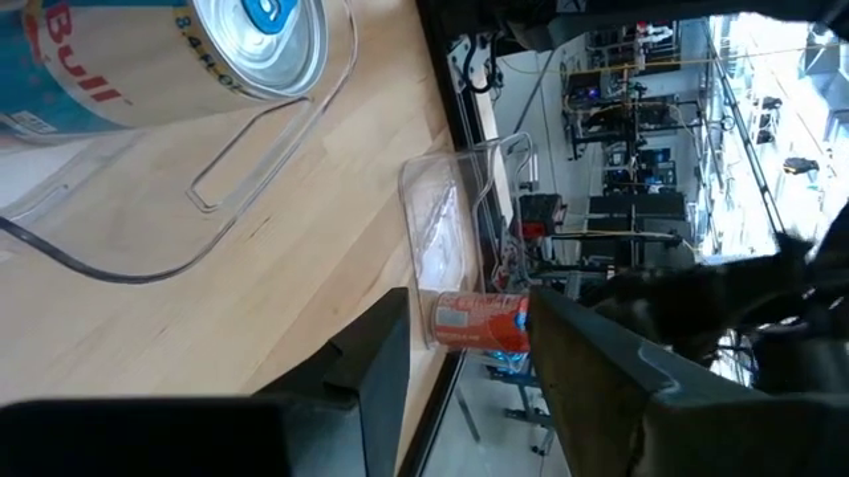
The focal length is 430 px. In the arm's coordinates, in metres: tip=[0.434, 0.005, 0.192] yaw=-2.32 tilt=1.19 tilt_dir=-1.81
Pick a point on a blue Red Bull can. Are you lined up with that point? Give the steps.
Blue Red Bull can: at (116, 65)
Spot straight below the gripper: (43, 299)
Offset right in the picture ~ -0.034 m, ignoring height (the point only appears right of the landing spot because of the viewpoint)
Offset up in the picture ~ 0.071 m
Picture right, in the arm's axes = (cos(yaw), sin(yaw)) = (cos(-2.32), sin(-2.32)) = (-0.681, -0.732)
Picture up, in the arm's axes = (-sin(yaw), cos(yaw)) = (0.732, -0.681)
Move = offset right * picture right + offset up * picture up = -0.034 * (-0.681, -0.732) + 0.071 * (0.732, -0.681) = (0.075, -0.023) m
Target = tip + move = (0.434, 0.005) + (0.075, -0.023) = (0.509, -0.018) m
Length of the move = sqrt(0.075**2 + (-0.023)**2) = 0.078 m
Lined up (within 0.02 m)? 0.078 >= 0.02, so no
